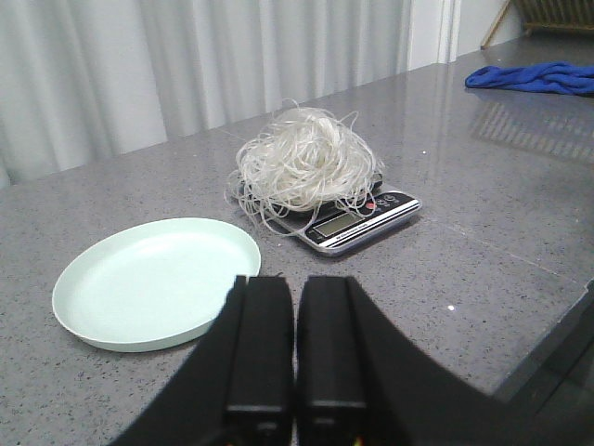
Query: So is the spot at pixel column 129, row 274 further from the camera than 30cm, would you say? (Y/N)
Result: Y
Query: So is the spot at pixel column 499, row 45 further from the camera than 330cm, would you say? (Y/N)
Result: N
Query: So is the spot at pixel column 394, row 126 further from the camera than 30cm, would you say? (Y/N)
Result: Y
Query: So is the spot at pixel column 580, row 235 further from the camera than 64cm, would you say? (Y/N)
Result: N
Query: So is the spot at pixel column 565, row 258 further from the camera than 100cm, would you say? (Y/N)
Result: N
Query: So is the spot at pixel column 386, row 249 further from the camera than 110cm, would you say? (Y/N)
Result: N
